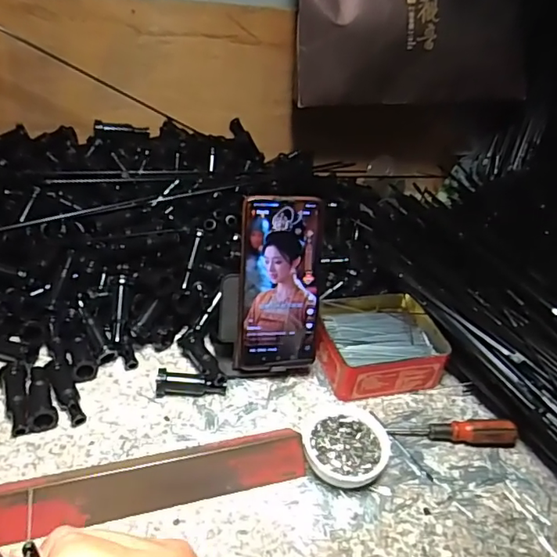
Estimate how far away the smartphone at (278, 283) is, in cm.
50.8
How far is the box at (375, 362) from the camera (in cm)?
56.8
